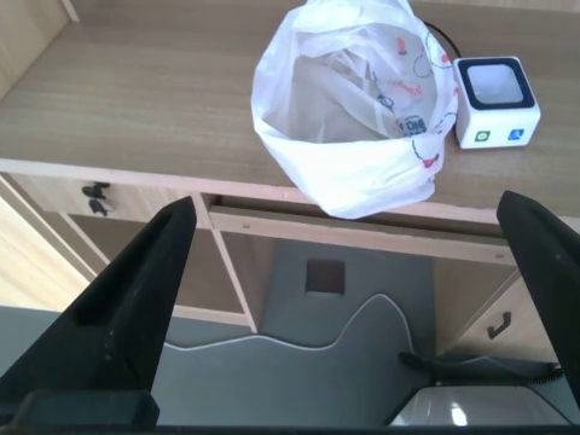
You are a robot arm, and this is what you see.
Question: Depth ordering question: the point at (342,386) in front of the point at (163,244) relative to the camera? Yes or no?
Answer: No

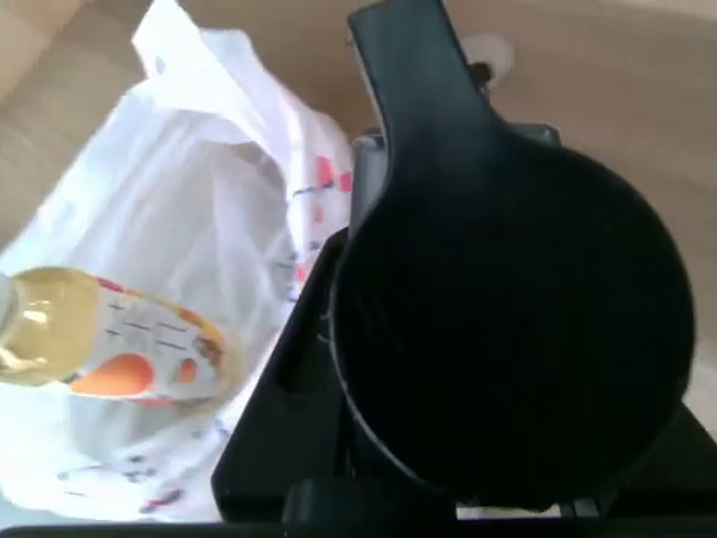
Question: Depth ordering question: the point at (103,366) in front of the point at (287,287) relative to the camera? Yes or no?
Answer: Yes

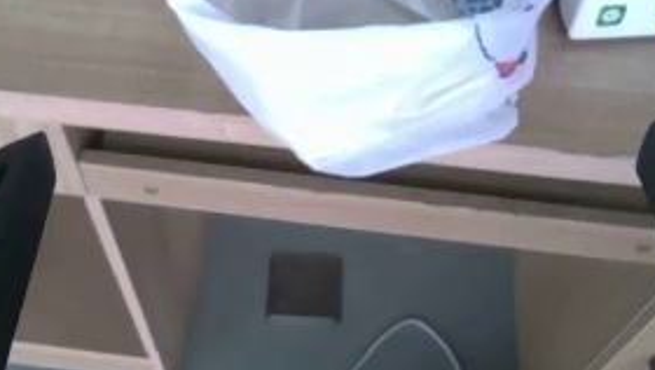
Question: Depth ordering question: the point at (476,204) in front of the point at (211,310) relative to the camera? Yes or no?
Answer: Yes

